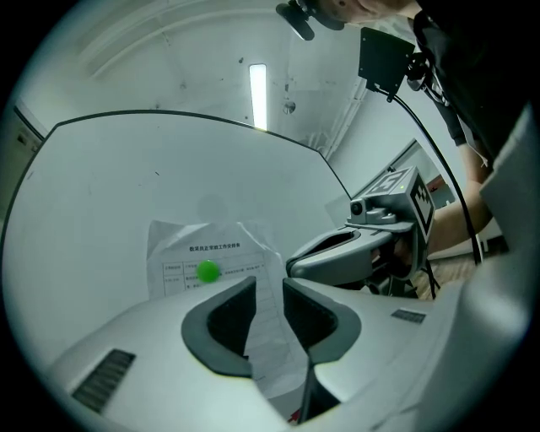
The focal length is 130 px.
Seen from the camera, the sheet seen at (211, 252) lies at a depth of 17.5cm.
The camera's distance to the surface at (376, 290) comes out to 10.9cm.
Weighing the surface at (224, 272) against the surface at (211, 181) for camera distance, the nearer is the surface at (224, 272).
